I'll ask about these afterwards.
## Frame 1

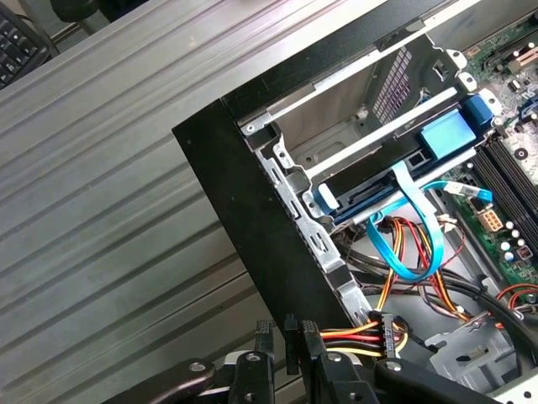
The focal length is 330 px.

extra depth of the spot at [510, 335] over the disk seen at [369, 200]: 0.046 metres
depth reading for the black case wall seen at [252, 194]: 0.188 metres
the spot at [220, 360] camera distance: 0.345 metres
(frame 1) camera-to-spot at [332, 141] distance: 0.360 metres
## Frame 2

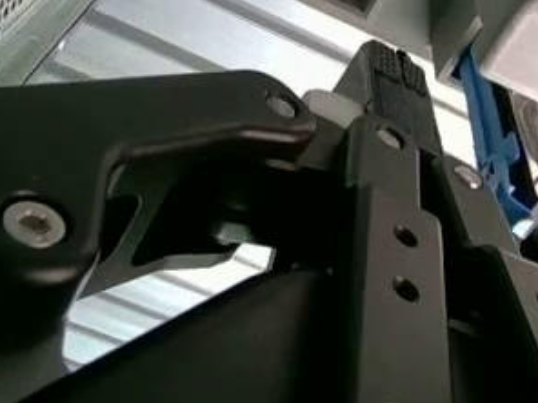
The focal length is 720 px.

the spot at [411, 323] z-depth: 0.080 metres
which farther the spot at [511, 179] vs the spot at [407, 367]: The spot at [511, 179]
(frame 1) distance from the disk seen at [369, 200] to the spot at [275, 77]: 0.094 metres
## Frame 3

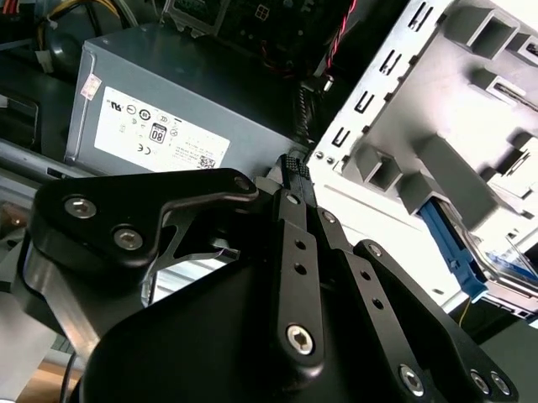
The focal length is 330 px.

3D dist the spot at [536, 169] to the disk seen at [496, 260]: 0.135 metres
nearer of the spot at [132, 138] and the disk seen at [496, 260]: The spot at [132, 138]
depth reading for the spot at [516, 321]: 1.673 metres
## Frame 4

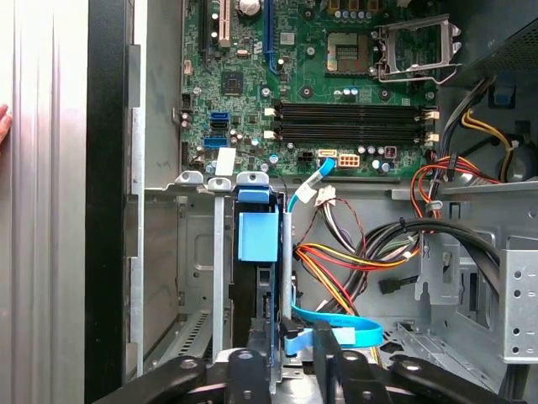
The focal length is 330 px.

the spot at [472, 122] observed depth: 0.278 metres
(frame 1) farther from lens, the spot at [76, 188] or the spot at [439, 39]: The spot at [76, 188]
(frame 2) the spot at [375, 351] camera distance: 0.074 metres
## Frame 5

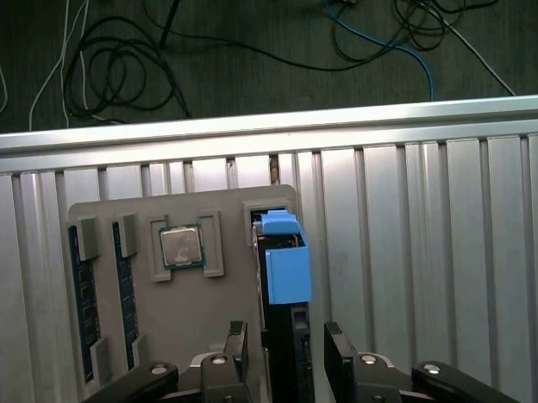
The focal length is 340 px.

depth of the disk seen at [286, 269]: 0.160 metres
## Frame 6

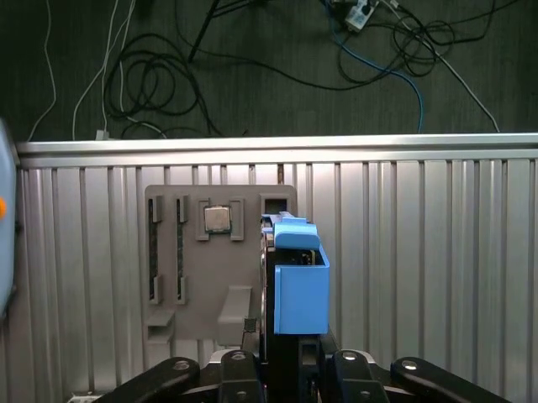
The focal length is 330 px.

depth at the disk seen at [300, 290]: 0.113 metres
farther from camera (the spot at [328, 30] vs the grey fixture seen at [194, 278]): The spot at [328, 30]
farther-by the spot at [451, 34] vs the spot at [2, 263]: 0.857 metres
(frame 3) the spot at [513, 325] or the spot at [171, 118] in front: The spot at [171, 118]
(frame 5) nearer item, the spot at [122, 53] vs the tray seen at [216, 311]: The tray seen at [216, 311]
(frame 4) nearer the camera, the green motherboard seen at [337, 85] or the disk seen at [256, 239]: The disk
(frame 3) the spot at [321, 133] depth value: 0.188 metres
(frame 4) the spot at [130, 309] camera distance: 0.168 metres
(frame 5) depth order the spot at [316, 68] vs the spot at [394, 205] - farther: The spot at [316, 68]
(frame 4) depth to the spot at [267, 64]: 0.316 metres
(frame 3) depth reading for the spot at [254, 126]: 0.199 metres
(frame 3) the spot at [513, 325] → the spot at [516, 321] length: 0.029 metres
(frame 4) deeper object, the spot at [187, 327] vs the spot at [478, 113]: The spot at [478, 113]
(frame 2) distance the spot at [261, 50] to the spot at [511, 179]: 0.181 metres
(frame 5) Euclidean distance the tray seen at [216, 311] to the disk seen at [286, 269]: 0.179 metres
